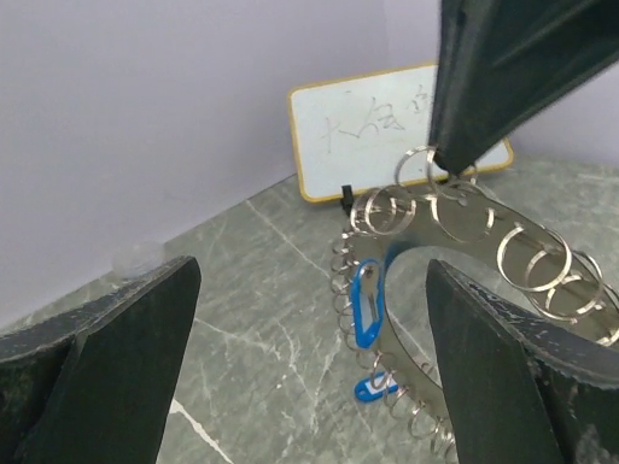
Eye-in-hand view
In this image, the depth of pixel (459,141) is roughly 0.158 meters.
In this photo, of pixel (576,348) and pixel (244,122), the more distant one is pixel (244,122).
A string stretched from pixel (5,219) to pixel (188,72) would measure 0.302 meters.
